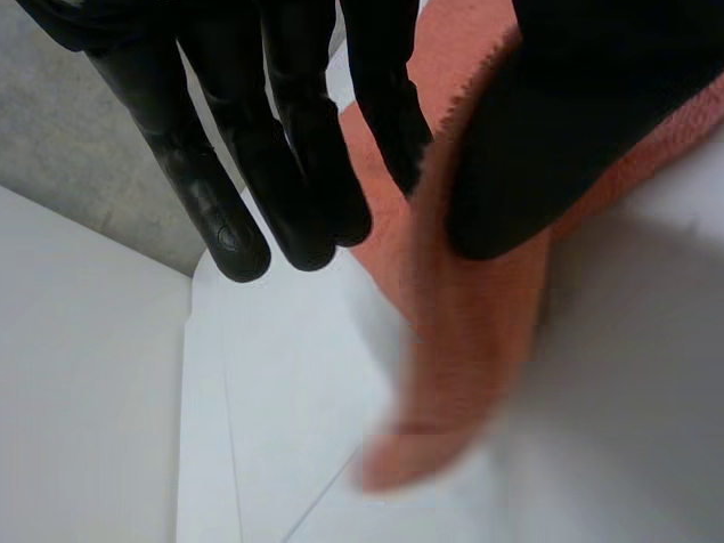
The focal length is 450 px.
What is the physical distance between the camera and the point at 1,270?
445 mm

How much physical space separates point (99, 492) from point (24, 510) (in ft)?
0.140

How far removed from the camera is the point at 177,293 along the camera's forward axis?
613 millimetres

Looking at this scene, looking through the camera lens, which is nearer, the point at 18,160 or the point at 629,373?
the point at 629,373

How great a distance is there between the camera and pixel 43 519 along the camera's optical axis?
267 millimetres

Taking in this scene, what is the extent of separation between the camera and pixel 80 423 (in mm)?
338

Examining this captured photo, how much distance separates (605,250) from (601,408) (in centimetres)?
5.3

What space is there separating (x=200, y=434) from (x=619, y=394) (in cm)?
30.6

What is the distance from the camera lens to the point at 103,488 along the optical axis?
30.4 centimetres

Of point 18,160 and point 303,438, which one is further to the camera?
point 18,160

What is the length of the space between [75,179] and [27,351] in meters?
0.313

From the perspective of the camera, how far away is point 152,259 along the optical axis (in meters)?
0.656

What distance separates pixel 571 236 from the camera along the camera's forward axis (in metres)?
0.161

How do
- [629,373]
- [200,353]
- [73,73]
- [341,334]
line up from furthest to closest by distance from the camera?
[73,73]
[200,353]
[341,334]
[629,373]

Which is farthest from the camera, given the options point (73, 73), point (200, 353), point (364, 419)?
point (73, 73)

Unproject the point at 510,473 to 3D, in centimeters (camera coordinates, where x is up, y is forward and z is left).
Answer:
(-6.3, 13.8, -4.6)

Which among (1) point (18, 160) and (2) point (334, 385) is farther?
(1) point (18, 160)

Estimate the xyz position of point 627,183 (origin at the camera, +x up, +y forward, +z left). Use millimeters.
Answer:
(31, 154, -92)

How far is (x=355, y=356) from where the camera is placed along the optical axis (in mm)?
229

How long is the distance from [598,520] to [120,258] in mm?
631

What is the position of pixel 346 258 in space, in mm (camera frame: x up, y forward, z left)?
(8, 287, 10)

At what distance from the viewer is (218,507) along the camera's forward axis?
0.267 metres

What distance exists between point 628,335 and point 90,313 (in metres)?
0.498
